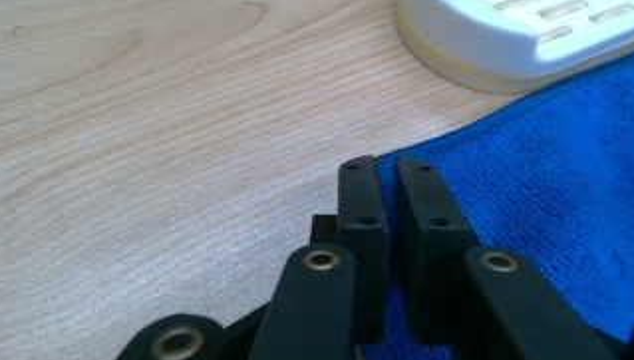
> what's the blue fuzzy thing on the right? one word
towel
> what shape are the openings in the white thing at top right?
elongated rectangular slots
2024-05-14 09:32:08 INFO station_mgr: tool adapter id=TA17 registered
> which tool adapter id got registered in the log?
The registered tool adapter id is TA17.
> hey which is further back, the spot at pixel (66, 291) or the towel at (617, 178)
towel at (617, 178)
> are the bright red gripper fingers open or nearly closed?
The gripper fingers are black, not red, and they're nearly closed.
